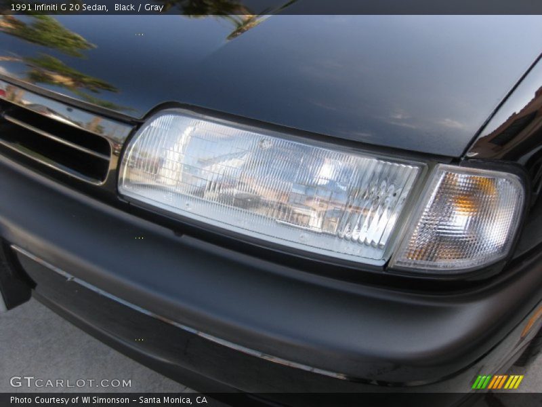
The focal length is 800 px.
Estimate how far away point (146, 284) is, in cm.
118.4
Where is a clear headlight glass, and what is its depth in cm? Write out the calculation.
Pixel: (269, 185)
Endpoints: (124, 152), (399, 214)
Span in the image = √((399 − 124)² + (214 − 152)²) = 282 px
True span ≈ 41.0 cm
Depth = focal length × true span ÷ span in the image = 800 × 41.0 ÷ 282 = 116.3 cm
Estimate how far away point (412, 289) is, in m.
1.144
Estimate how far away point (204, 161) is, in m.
1.189
